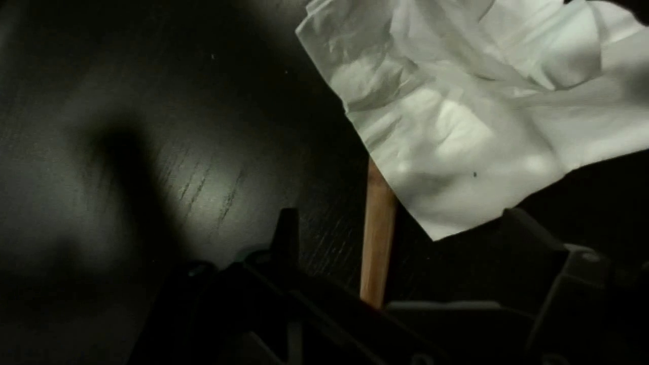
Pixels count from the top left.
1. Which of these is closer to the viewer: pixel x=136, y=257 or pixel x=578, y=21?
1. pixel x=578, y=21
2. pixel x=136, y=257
1. pixel x=578, y=21
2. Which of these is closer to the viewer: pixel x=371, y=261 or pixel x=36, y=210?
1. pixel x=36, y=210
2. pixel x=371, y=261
2. pixel x=371, y=261
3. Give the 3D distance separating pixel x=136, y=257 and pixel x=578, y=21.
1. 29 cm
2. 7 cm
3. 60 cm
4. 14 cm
1. 29 cm
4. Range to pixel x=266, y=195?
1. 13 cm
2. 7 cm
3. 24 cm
3. 24 cm
